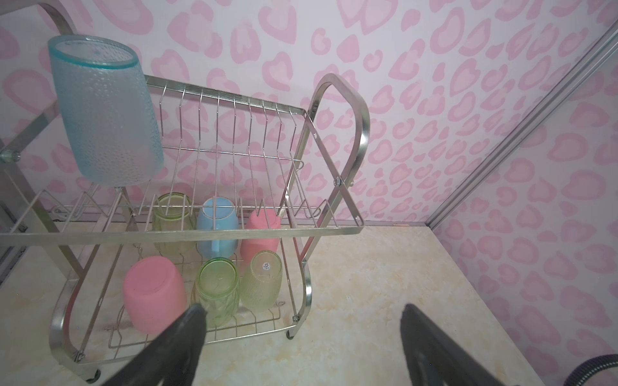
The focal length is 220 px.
finger-to-chrome dish rack at (119, 235) gap:
0.137 m.
fingers to the pink cup at (153, 287) forward along the gripper's pointing direction:
0.142 m.
TCP lateral offset to the pink cup at (153, 287):
Left by 0.190 m.
fingertip approach distance the light-blue mug at (213, 248):
0.244 m.
the light-blue mug at (213, 248) horizontal side vs hand:
Left.
